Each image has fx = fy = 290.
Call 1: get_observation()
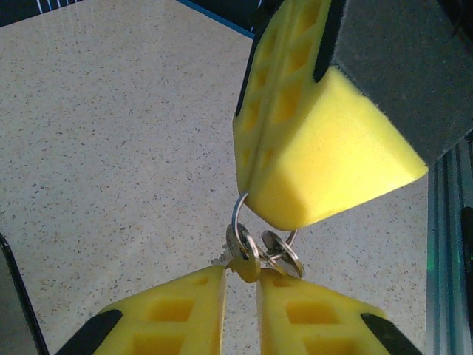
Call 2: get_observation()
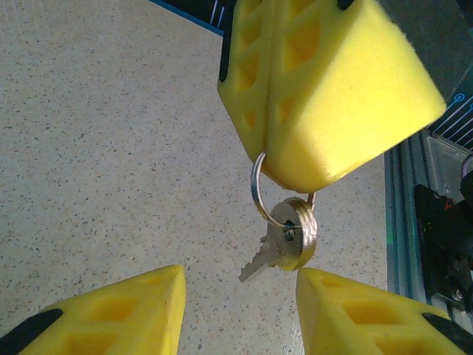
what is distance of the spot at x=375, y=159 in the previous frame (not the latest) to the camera About 63 mm
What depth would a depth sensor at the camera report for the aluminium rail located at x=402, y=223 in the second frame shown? About 430 mm
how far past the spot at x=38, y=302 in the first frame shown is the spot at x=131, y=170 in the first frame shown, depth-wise About 101 mm
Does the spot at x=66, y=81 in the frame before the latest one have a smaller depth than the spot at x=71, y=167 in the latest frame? No
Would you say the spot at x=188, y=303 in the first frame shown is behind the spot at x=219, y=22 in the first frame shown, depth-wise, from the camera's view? No
